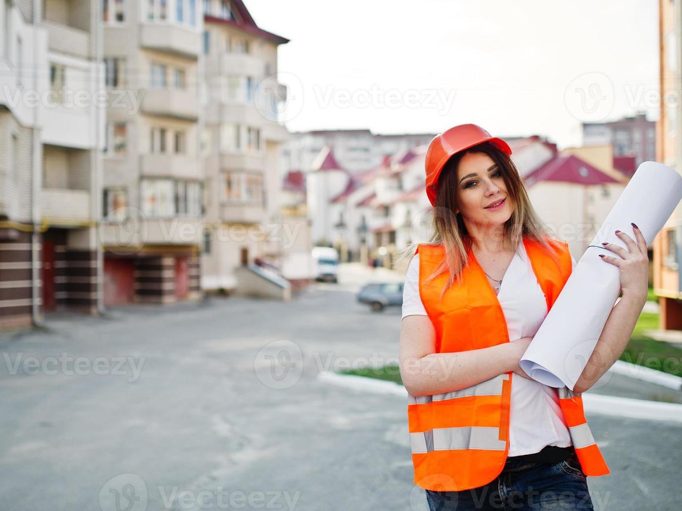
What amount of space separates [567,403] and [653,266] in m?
27.2

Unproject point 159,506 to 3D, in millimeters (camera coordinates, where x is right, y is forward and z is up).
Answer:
(-1465, 5154, -2027)

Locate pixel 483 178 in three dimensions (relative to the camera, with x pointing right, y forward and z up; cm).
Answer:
(51, 230, 28)

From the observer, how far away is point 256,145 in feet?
118

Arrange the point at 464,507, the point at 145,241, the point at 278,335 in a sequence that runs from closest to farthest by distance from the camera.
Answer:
the point at 464,507, the point at 278,335, the point at 145,241

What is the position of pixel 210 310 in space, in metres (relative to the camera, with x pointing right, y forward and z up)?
(-5.62, 27.48, -2.37)

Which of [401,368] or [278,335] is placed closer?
[401,368]

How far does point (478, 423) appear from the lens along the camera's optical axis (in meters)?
2.12

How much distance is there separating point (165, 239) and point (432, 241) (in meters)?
27.3

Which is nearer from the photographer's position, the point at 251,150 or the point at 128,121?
the point at 128,121

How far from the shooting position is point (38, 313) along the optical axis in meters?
20.5

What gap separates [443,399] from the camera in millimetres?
2191

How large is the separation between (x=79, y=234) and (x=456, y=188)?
81.4 feet

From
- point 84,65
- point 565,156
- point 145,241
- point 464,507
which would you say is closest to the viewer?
point 464,507

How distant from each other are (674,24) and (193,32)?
20.1m

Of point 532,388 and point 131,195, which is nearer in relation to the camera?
point 532,388

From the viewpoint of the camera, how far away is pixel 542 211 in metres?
43.5

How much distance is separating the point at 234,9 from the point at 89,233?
18716 millimetres

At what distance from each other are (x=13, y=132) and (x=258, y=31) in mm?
20394

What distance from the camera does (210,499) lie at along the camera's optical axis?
531cm

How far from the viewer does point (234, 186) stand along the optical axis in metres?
34.8

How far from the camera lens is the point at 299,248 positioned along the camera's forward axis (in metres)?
44.3

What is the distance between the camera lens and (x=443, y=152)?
2277 mm
